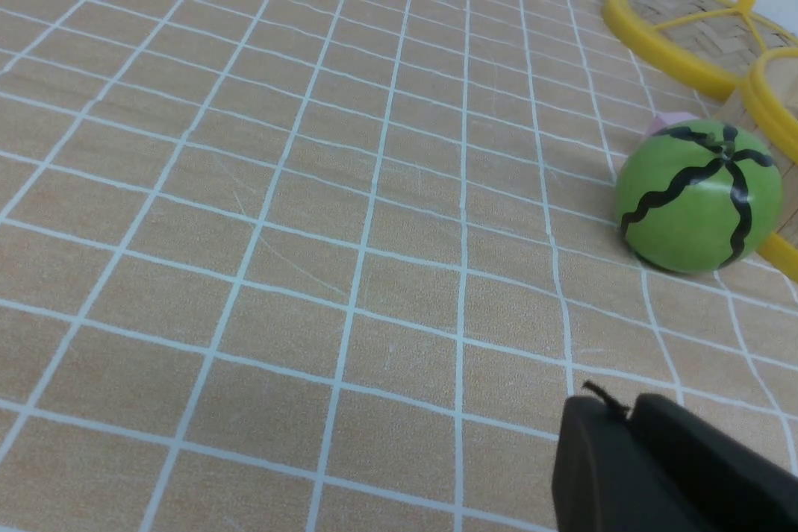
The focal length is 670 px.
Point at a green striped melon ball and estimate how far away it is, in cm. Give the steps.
Position in the image: (699, 177)
Endpoints: (697, 119), (701, 271)
Span in the image = √((701 − 697)² + (271 − 119)²) = 152 px
Real span ≈ 7.3 cm
Depth = focal length × real span ÷ span in the image = 670 × 7.3 ÷ 152 = 32.2 cm
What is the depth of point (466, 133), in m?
0.41
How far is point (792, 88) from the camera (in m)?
0.48
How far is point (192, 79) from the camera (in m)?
0.37
